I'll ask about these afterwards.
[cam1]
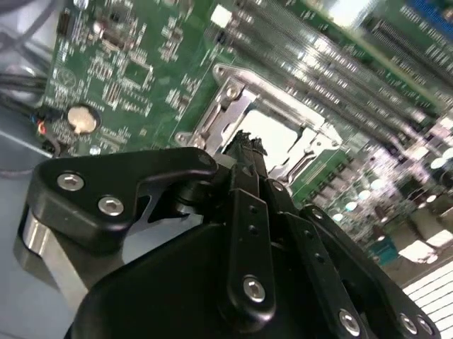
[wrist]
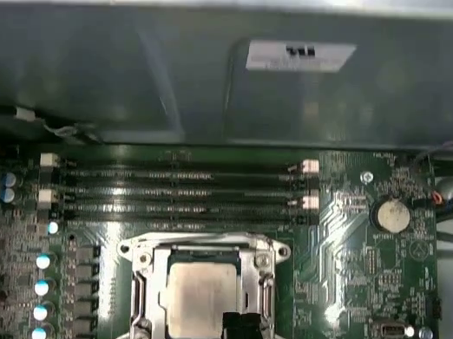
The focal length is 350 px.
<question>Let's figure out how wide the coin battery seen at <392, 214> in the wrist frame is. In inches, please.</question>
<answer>0.9</answer>
